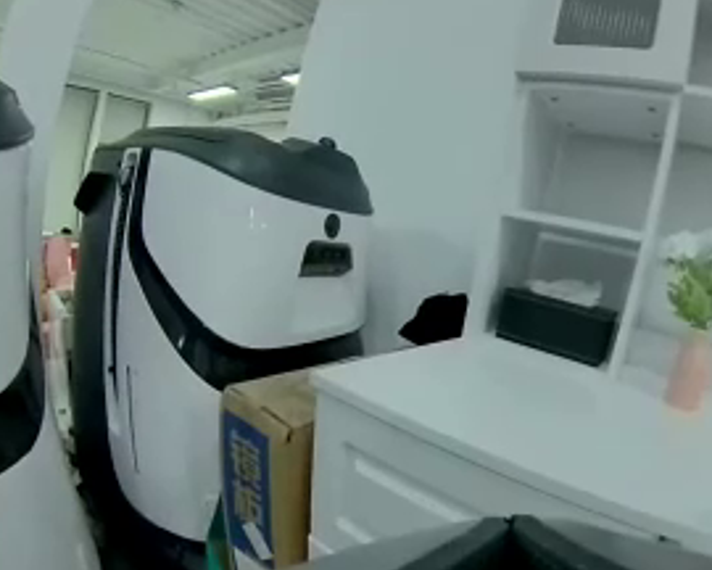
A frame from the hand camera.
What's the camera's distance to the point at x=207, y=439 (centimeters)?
76 centimeters.
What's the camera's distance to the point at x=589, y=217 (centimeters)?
77 centimeters.
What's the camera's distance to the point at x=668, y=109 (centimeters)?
51 centimeters.
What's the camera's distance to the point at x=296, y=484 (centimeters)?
50 centimeters.
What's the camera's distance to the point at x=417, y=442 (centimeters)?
38 centimeters.
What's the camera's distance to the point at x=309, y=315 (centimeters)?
88 centimeters.
